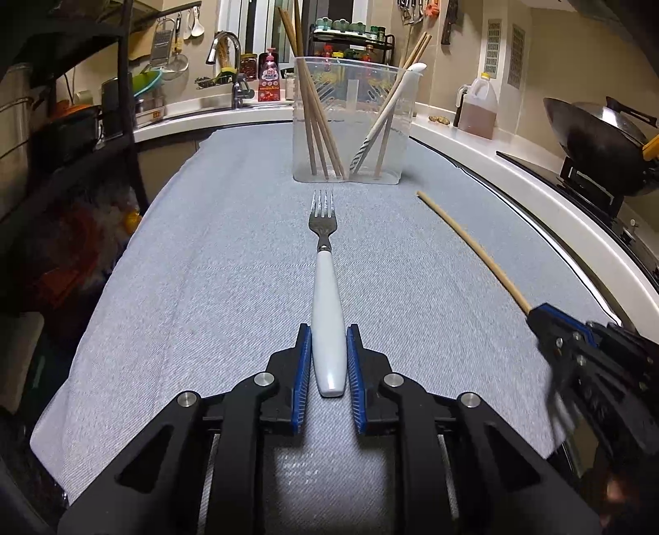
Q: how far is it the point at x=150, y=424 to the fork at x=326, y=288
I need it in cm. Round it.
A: Just about 12 centimeters.
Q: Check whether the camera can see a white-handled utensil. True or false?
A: true
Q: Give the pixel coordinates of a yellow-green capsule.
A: This photo doesn't show any yellow-green capsule.
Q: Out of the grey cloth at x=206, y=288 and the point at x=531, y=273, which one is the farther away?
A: The point at x=531, y=273 is the farther one.
